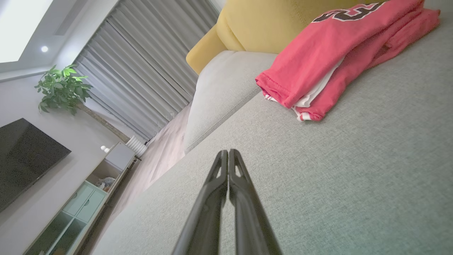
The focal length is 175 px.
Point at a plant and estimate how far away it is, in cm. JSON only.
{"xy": [61, 89], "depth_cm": 258.1}
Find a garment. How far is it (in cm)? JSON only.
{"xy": [329, 60], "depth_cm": 21.9}
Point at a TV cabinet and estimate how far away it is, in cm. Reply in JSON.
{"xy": [88, 198], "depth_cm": 197.3}
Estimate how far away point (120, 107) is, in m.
3.67
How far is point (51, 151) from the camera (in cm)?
216.9
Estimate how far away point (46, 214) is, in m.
1.79
